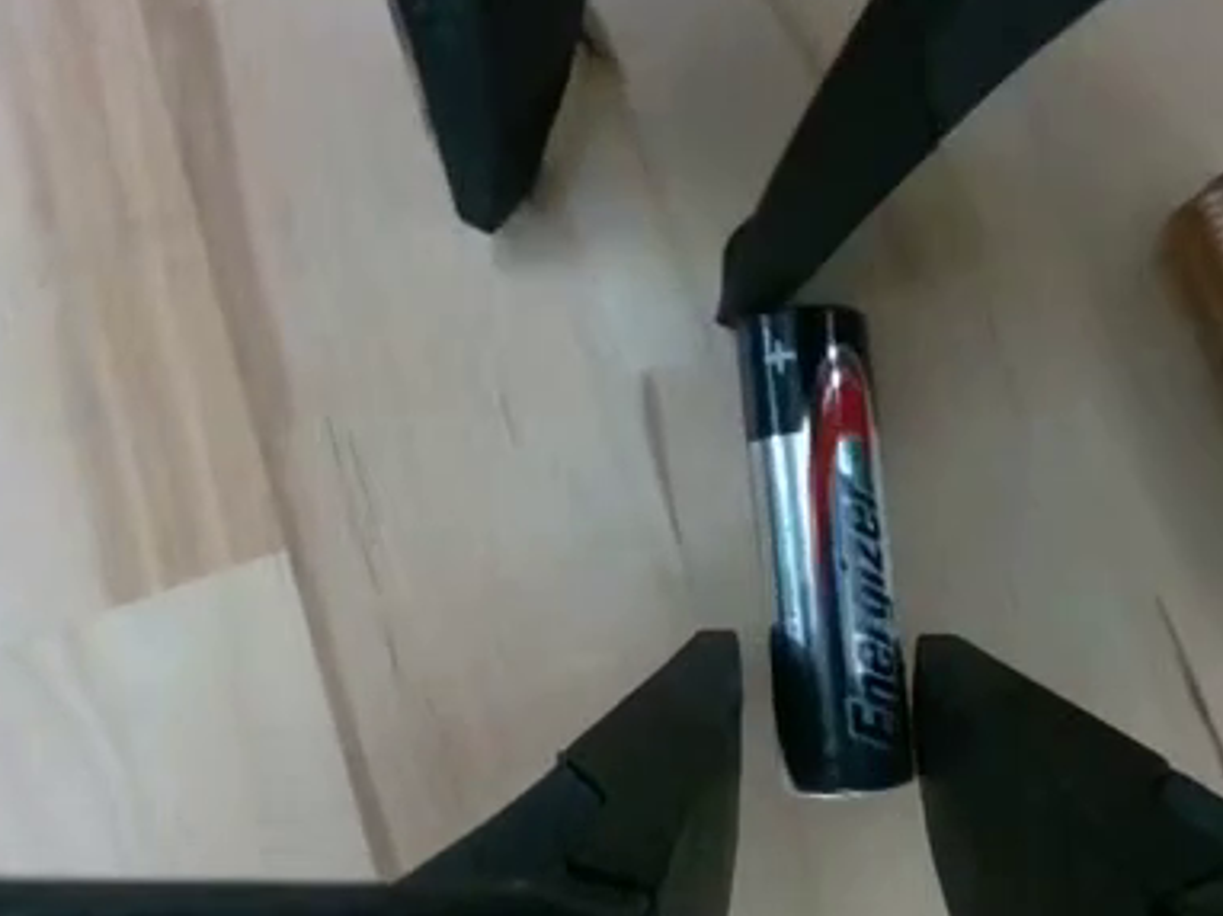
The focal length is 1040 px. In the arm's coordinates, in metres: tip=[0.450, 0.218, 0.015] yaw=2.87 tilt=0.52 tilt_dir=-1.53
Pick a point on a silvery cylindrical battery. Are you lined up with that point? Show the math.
Silvery cylindrical battery: pixel (808, 401)
Spot straight below the gripper: (826, 671)
Gap right in the picture ≈ 0.000 m
Gap up in the picture ≈ 0.027 m
Picture right, in the arm's axes = (cos(yaw), sin(yaw)) = (cos(2.87), sin(2.87)) = (-0.963, 0.268)
Picture up, in the arm's axes = (-sin(yaw), cos(yaw)) = (-0.268, -0.963)
Move = gap right × picture right + gap up × picture up = 0.000 × (-0.963, 0.268) + 0.027 × (-0.268, -0.963) = (-0.007, -0.026) m
Goal = tip + move = (0.450, 0.218) + (-0.007, -0.026) = (0.443, 0.192) m
Length of the move = √((-0.007)² + (-0.026)²) = 0.027 m
Lined up (within 0.02 m)? 0.027 ≥ 0.02, so no
